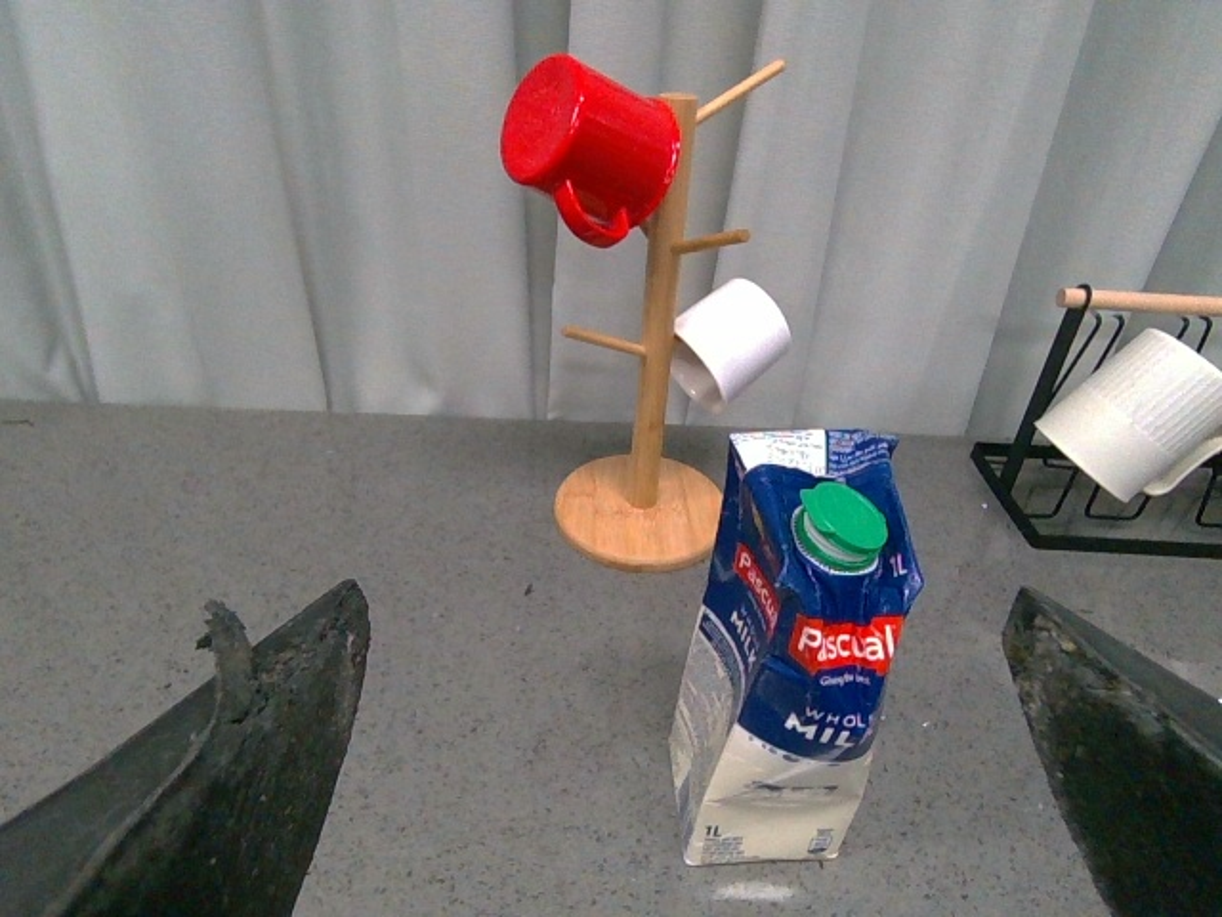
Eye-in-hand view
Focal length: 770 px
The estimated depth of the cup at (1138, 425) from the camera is 50.5 cm.
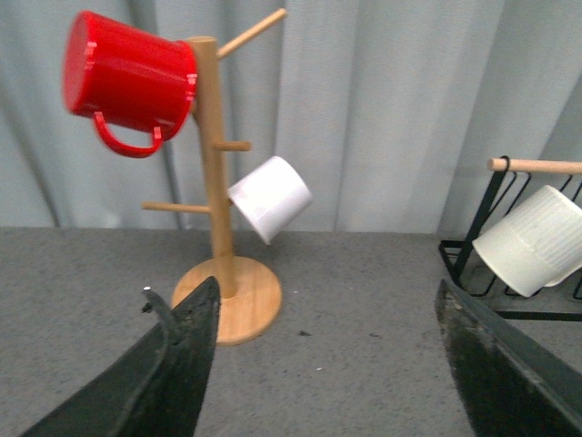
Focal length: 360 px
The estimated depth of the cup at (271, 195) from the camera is 35.4 cm.
